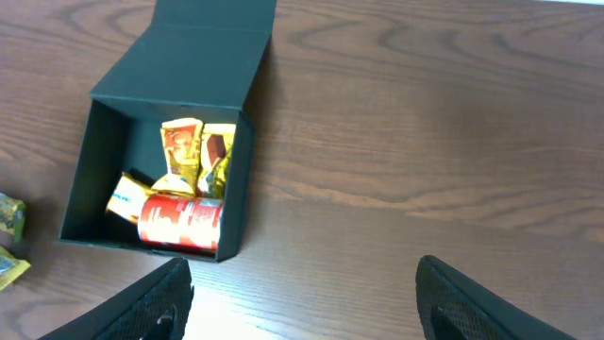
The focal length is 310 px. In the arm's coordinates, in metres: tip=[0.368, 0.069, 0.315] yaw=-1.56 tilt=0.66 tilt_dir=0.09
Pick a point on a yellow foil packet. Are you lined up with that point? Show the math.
Yellow foil packet: pixel (133, 193)
Going straight down, the gripper lands at: (315, 249)
Offset right in the image: about -0.248 m
Offset up in the image: about 0.073 m
Image right, in the arm's axes = (cos(yaw), sin(yaw)) = (cos(-1.56), sin(-1.56)) = (0.011, -1.000)
Image up, in the arm's axes = (-sin(yaw), cos(yaw)) = (1.000, 0.011)
Move = offset right * image right + offset up * image up = -0.248 * (0.011, -1.000) + 0.073 * (1.000, 0.011) = (0.070, 0.249) m
Goal = tip + move = (0.368, 0.069) + (0.070, 0.249) = (0.438, 0.318) m
Length of the move = sqrt(0.070^2 + 0.249^2) = 0.259 m
Lined up (within 0.02 m)? 0.259 >= 0.02, so no
